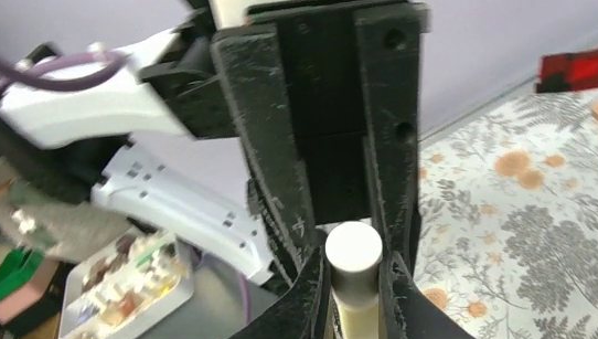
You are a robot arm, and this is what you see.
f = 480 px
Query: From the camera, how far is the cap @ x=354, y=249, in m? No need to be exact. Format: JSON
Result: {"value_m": 0.13}
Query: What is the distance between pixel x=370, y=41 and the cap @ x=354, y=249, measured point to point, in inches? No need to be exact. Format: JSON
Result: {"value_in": 3}
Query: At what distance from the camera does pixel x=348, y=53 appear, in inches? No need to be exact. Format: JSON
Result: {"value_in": 7}
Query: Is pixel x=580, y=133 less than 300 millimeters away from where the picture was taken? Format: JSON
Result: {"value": false}
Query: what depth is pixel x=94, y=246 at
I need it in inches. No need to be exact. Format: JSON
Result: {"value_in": 40}
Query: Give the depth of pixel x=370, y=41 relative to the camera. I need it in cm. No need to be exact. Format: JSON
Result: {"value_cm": 16}
